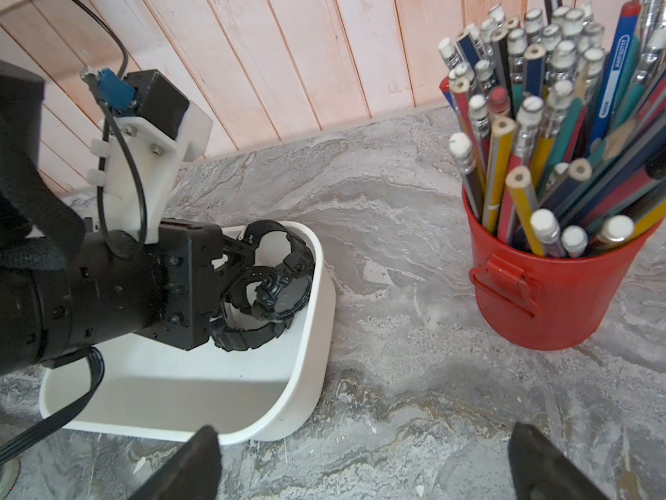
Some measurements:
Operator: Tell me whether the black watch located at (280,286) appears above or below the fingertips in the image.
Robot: above
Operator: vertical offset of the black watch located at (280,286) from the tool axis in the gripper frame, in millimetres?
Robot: down by 60 mm
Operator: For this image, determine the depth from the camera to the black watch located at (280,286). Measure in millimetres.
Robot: 276 mm
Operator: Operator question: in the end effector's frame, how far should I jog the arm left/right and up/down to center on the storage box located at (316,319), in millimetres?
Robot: left by 40 mm, then down by 68 mm
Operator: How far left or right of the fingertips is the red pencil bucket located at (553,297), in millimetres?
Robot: right by 100 mm
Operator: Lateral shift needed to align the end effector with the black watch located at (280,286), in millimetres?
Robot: left by 73 mm
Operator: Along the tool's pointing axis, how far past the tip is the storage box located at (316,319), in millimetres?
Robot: 142 mm
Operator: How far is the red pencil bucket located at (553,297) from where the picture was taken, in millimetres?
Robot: 190 mm
